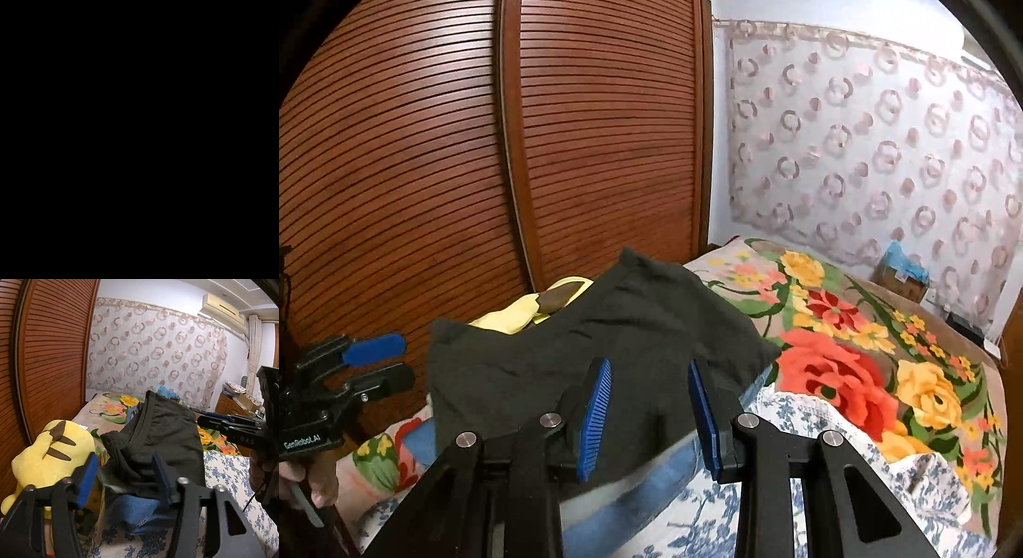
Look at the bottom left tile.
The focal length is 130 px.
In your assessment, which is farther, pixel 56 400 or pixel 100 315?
pixel 100 315

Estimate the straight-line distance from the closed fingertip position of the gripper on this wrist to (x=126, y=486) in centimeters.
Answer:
3.5

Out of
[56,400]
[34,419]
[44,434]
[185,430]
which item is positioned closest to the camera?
[185,430]

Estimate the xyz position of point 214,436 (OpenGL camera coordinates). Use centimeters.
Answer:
(70.3, -15.9, -109.6)

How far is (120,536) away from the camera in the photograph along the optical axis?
144mm

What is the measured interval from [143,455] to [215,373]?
226.0 centimetres

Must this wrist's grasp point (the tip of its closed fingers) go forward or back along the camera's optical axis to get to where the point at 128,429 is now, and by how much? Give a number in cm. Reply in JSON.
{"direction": "forward", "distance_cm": 8.1}

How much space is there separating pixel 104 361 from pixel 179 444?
197.9 cm

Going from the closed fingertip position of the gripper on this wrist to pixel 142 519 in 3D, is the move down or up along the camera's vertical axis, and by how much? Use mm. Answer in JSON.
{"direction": "down", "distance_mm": 69}

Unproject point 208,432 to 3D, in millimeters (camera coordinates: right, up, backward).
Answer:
(662, -125, -1142)

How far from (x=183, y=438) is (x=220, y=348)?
225.4 centimetres

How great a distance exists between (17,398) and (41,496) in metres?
0.52

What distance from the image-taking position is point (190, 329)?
5.142ft

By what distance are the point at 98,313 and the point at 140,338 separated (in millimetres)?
773

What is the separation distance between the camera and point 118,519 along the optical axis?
0.350 feet

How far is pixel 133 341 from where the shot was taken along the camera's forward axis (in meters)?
1.71

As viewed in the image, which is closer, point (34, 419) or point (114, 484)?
point (114, 484)

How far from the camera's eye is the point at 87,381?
1997 mm

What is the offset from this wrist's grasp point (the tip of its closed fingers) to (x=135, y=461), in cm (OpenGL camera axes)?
(1.1, -0.4, -0.2)

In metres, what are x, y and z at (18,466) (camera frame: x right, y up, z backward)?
(-0.308, -0.122, -0.215)

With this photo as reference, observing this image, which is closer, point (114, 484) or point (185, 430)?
point (114, 484)

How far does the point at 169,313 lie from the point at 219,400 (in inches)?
65.25

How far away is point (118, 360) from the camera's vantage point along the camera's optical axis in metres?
1.84

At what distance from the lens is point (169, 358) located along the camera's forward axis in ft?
5.96

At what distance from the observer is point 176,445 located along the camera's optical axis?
0.614 ft

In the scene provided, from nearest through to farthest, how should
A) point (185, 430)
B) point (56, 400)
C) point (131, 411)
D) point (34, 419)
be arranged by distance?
1. point (185, 430)
2. point (131, 411)
3. point (34, 419)
4. point (56, 400)

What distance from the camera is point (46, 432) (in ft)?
1.08
